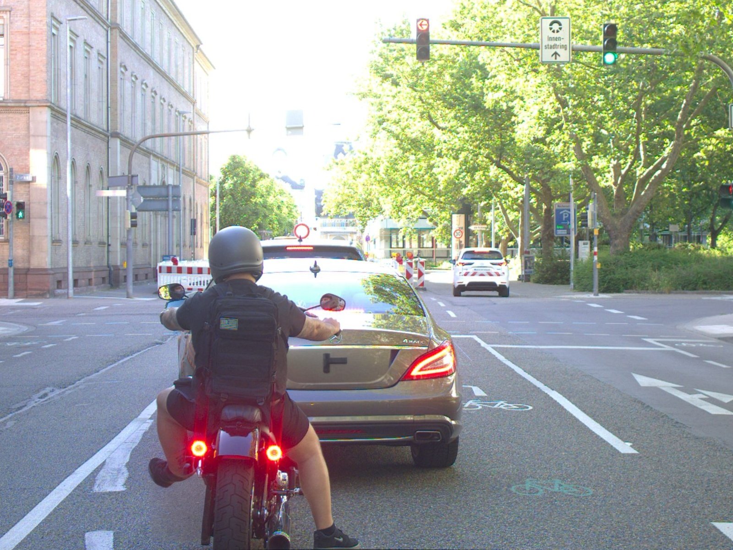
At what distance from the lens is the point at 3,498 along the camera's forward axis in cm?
981

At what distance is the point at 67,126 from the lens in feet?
162

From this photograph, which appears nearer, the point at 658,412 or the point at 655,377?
the point at 658,412

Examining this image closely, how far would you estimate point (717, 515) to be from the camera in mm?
9088

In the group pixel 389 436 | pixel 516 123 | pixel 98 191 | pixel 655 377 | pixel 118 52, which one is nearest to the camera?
pixel 389 436

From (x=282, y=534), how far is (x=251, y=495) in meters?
0.54

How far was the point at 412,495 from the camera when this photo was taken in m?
9.67

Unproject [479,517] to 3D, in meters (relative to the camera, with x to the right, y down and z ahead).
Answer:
(0.65, 1.38, 8.97)

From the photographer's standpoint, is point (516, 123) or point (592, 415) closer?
point (592, 415)

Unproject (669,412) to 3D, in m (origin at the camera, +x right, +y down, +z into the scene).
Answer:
(2.91, 1.32, 15.15)

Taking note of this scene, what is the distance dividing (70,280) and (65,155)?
153 inches

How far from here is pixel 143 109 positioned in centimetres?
6416

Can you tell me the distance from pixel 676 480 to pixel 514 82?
50784mm

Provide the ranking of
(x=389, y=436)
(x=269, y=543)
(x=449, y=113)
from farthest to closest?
(x=449, y=113)
(x=389, y=436)
(x=269, y=543)

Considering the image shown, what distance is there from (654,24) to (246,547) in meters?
44.1

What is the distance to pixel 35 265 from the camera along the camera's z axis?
48331 mm

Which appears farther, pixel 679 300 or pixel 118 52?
pixel 118 52

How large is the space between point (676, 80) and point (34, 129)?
23.5m

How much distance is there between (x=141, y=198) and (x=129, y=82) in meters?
5.22

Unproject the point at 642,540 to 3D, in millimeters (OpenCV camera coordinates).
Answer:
(1466, 1400, 8368)

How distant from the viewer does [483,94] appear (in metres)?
69.5

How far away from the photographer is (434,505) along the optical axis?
9.31 metres

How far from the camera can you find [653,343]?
26.5m
